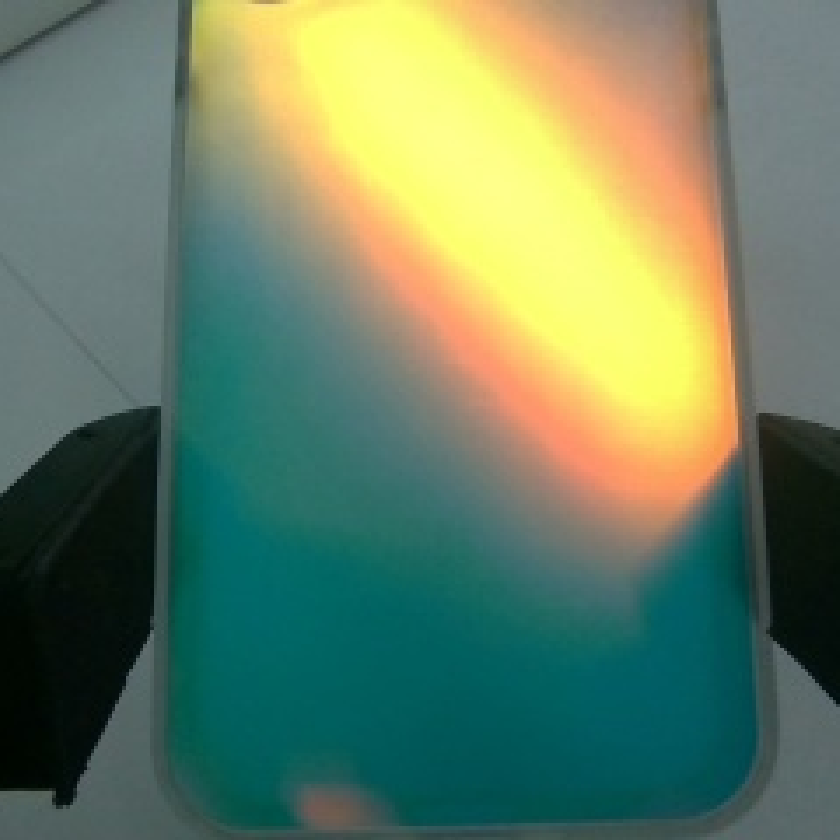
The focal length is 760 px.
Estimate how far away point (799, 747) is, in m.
0.168
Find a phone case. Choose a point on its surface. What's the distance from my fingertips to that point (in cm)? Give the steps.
Where the fingertips would meet: pixel (444, 463), depth ≈ 11.2 cm
Phone case: pixel (463, 638), depth ≈ 8.0 cm
Ahead = object depth − fingertip depth = 8.0 − 11.2 = -3.2 cm
Right of the fingertips ≈ 0.0 cm
Down from the fingertips ≈ 1.7 cm
Distance = √(ahead² + right² + down²) = √((-3.2)² + 0.0² + 1.7²) = 3.6 cm
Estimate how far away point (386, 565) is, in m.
0.082
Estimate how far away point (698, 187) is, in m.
0.089
